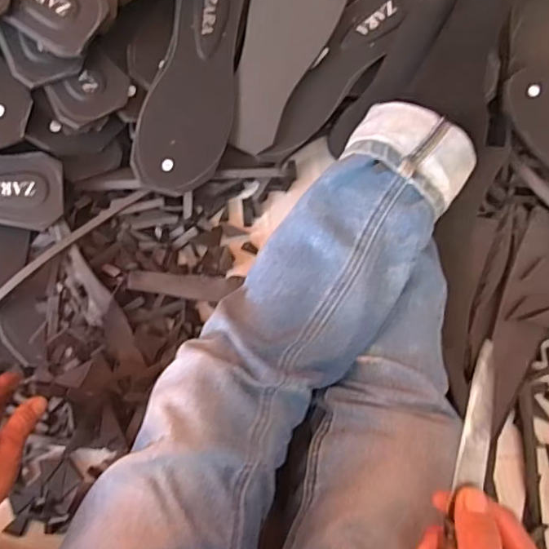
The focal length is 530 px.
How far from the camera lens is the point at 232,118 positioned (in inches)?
23.03

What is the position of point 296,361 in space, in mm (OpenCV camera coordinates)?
(14, 70, 444)

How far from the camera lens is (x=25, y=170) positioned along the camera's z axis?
0.523m

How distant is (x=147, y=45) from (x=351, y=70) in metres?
0.234

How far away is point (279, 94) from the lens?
599 mm

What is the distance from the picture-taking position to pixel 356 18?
614mm

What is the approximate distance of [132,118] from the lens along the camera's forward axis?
22.19 inches

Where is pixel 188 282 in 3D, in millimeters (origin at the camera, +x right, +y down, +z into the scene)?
(-94, 7, 544)

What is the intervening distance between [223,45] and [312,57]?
101mm

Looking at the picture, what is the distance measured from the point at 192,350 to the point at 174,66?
1.067 ft

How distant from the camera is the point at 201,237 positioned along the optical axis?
0.604 m

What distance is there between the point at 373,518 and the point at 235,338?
0.523 ft

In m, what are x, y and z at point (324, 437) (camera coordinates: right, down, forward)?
(0.036, 0.132, 0.450)

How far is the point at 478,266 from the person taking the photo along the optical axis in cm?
60.9

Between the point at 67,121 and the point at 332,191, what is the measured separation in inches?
11.11

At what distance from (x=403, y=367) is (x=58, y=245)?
1.174 ft

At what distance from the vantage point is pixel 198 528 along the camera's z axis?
37.2 centimetres

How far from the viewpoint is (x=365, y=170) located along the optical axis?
51.1 cm
